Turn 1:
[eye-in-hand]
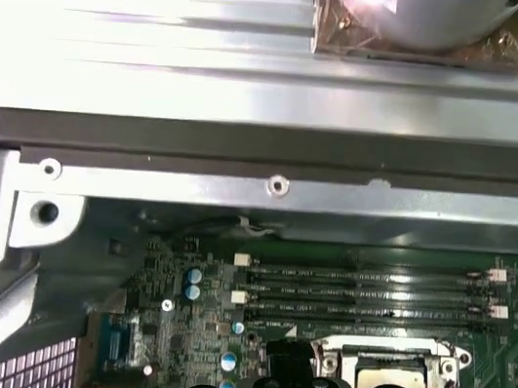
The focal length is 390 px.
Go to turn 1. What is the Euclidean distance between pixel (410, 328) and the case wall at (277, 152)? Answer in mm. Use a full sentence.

Measured in 3D, the distance from pixel (410, 328) to the case wall at (277, 152) is 185 mm.

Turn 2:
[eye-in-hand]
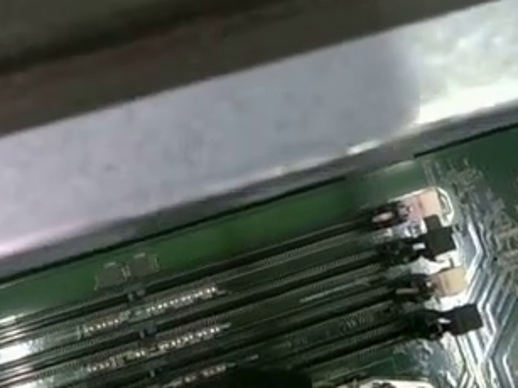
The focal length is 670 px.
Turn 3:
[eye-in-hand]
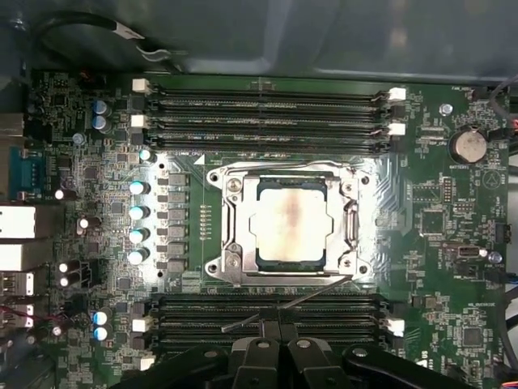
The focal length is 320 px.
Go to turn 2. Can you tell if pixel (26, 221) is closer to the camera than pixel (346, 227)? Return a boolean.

True

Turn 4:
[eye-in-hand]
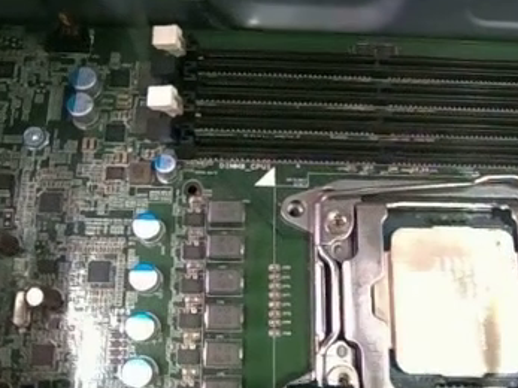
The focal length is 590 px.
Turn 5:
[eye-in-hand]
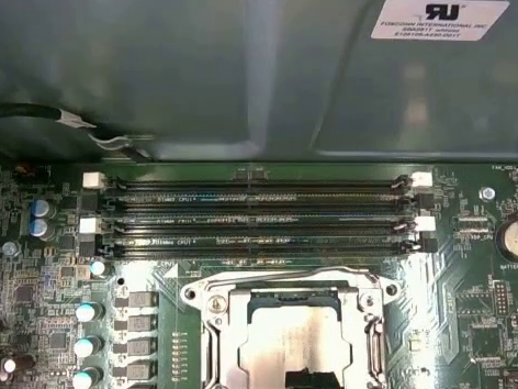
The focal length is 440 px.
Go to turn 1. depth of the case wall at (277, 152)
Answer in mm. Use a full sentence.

Along the camera's viewing axis, the case wall at (277, 152) is 88 mm out.

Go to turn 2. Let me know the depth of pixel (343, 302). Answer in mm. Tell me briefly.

Pixel (343, 302) sits 188 mm from the camera.

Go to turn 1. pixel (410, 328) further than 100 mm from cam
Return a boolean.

True

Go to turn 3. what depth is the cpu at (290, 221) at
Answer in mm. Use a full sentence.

The z-distance from the camera to the cpu at (290, 221) is 194 mm.

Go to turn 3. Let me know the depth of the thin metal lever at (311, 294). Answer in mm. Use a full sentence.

The camera depth at the thin metal lever at (311, 294) is 201 mm.

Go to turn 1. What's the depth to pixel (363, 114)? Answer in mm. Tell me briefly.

The camera is separated from pixel (363, 114) by 279 mm.

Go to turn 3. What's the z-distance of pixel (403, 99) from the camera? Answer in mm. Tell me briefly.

The depth of pixel (403, 99) is 186 mm.

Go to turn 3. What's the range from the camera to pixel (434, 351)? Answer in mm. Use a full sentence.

From the look of it, pixel (434, 351) is 207 mm from the camera.

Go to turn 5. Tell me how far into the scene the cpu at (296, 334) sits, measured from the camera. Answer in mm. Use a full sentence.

The distance between the camera and the cpu at (296, 334) comes out to 191 mm.

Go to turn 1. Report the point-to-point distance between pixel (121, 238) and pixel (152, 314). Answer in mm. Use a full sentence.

A straight line from pixel (121, 238) to pixel (152, 314) would be 89 mm long.

